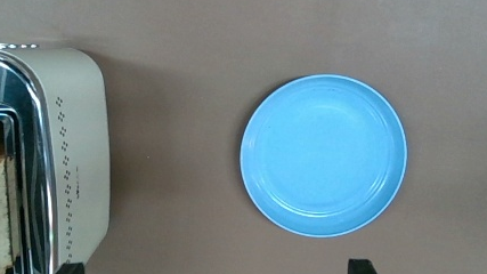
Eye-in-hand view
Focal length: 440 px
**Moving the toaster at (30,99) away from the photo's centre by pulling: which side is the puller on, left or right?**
left

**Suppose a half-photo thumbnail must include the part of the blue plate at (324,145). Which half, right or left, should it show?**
right

